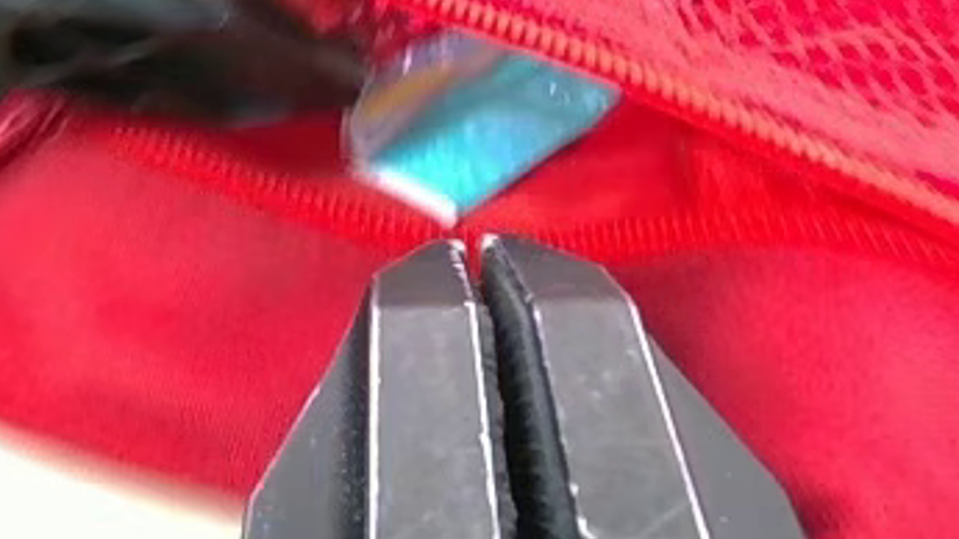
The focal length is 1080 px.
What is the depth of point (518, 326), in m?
0.07
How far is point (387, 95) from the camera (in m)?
0.14
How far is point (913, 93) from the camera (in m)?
0.10
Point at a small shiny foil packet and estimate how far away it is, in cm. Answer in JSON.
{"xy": [471, 118], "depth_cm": 13.1}
